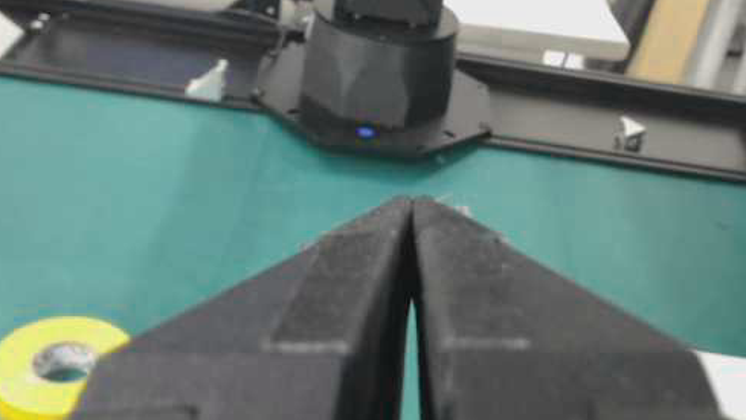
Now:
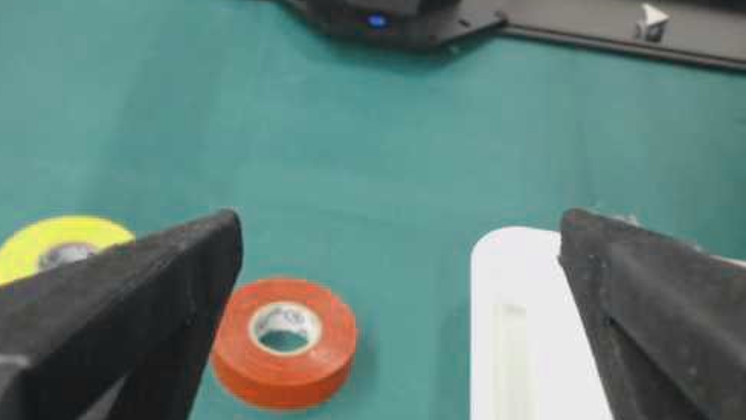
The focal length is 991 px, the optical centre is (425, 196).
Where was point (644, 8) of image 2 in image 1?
[622, 121]
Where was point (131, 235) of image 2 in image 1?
[125, 335]
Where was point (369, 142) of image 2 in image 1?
hidden
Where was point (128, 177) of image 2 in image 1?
[122, 280]
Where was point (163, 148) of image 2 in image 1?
[157, 253]
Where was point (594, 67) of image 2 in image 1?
[576, 176]
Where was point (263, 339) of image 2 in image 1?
out of view
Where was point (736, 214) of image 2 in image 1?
[719, 313]
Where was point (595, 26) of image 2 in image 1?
[576, 138]
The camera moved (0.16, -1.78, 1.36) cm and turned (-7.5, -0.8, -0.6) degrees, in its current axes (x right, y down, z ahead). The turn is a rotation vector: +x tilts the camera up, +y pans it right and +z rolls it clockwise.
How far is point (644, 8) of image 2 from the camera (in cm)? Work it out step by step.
Match in image 1: (622, 121)
Lens distortion: small
Without the rotation = (622, 121) rotated by (7.5, 0.8, 0.6) degrees = (642, -10)
Parallax in y = -10 - 8 = -18 px
Pixels from centre = -10 - 196 = -206 px
Depth = (focal length * move down - pixels from centre * move ahead) / parallax = (991 * (-1.78) - (-206) * 1.36) / (-18) = (-1763.98 - (-280.16)) / (-18) = -1483.82 / (-18) = 82.4 cm
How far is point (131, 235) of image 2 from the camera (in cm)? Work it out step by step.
Match in image 1: (125, 335)
Lens distortion: small
Without the rotation = (125, 335) rotated by (7.5, 0.8, 0.6) degrees = (142, 201)
Parallax in y = 201 - 235 = -34 px
Pixels from centre = 201 - 196 = 5 px
Depth = (focal length * move down - pixels from centre * move ahead) / parallax = (991 * (-1.78) - 5 * 1.36) / (-34) = (-1763.98 - 6.8) / (-34) = -1770.78 / (-34) = 52.1 cm
